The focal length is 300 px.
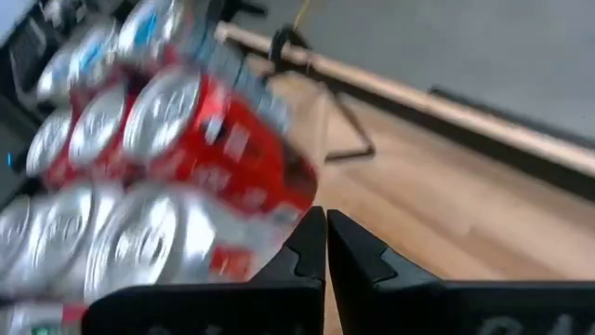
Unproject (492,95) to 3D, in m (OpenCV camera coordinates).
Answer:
(0.761, -0.290, 1.202)

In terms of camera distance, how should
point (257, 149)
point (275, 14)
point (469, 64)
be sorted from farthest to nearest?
point (275, 14)
point (469, 64)
point (257, 149)

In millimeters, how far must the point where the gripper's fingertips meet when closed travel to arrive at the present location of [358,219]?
266

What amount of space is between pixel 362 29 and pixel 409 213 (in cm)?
164.9

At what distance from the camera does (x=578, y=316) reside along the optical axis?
3.6 cm

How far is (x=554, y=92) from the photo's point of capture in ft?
3.581

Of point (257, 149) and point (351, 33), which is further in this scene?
point (351, 33)

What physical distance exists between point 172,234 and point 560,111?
1368 millimetres

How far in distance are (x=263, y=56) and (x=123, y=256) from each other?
1.731ft

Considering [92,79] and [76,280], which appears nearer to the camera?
[76,280]

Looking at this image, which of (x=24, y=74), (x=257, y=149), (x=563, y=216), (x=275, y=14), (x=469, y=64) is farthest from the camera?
(x=275, y=14)

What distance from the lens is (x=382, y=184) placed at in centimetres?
36.6

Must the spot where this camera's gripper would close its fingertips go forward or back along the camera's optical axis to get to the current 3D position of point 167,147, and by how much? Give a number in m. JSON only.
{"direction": "forward", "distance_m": 0.032}

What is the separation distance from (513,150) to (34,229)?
1.277ft

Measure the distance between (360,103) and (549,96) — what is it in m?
1.073

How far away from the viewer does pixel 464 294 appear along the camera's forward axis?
34 mm

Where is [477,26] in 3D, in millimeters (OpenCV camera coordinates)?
(793, -641, 1358)

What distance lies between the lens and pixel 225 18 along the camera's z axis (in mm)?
2498

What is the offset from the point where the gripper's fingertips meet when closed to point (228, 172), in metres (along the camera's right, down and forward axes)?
(-0.050, -0.016, 0.050)

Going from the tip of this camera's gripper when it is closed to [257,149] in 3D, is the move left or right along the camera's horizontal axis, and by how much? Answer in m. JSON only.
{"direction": "left", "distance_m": 0.036}

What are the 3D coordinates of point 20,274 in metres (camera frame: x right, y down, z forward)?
(-0.175, 0.066, 0.184)

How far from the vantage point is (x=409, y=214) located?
0.336 m

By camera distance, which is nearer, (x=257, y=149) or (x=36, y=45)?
(x=257, y=149)

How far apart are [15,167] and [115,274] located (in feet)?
3.449

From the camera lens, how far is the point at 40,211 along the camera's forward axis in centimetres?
17.7

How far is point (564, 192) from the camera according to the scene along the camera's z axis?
273 mm

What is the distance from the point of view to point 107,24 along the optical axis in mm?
218
